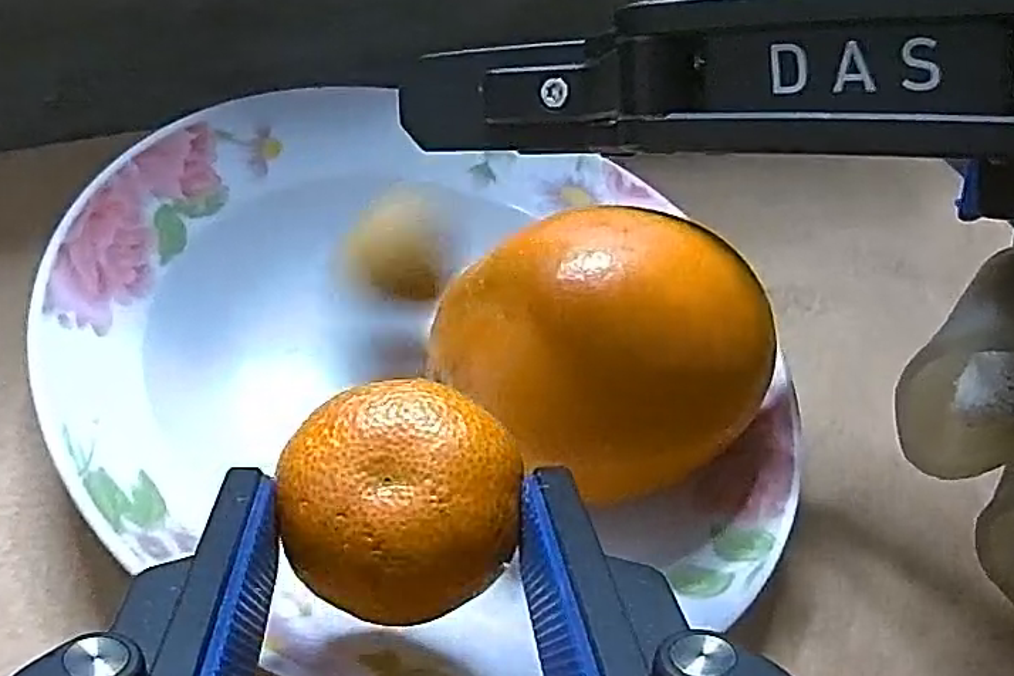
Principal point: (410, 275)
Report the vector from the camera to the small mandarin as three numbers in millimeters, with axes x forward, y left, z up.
(110, 0, -31)
